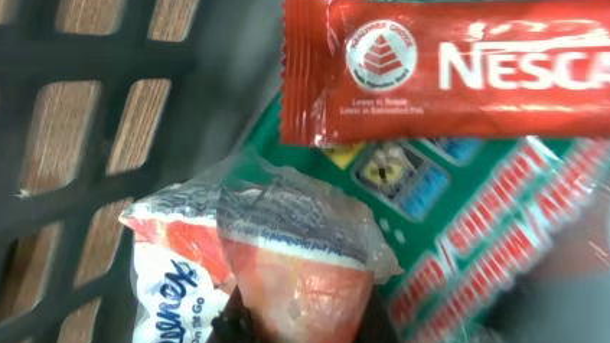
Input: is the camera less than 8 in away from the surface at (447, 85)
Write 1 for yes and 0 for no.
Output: 1
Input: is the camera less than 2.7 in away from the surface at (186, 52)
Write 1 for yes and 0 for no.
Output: 0
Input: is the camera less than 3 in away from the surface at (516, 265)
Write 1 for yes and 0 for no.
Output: 0
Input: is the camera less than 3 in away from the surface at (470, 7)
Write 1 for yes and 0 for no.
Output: 0
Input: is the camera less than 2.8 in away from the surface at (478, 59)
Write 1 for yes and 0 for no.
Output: 0
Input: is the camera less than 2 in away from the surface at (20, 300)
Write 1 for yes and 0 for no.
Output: 0
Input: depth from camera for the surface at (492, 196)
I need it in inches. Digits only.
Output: 4.3
